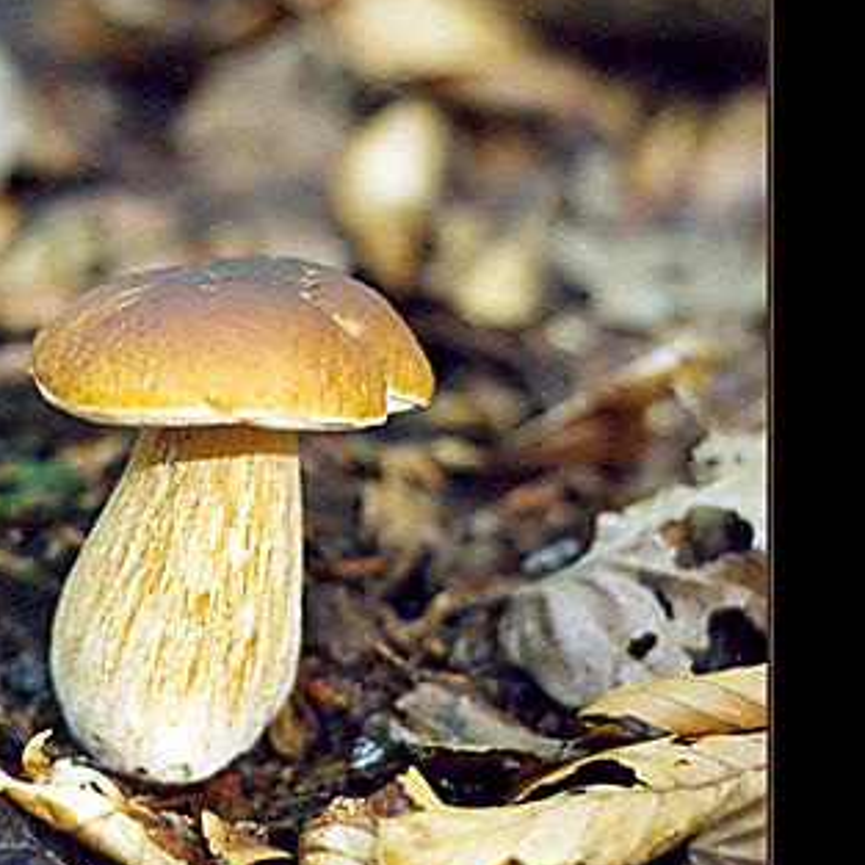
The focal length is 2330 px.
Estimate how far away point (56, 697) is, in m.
0.431
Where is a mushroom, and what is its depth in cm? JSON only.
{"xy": [205, 490], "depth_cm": 42.5}
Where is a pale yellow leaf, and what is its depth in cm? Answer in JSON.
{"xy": [567, 824], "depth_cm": 36.4}
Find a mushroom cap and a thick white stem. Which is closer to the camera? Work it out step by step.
Mushroom cap: pixel (233, 349), depth ≈ 37.8 cm
Thick white stem: pixel (186, 603), depth ≈ 42.5 cm
Comparison: 37.8 < 42.5
Closer to the camera: mushroom cap
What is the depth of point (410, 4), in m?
0.428
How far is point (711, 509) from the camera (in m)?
0.441
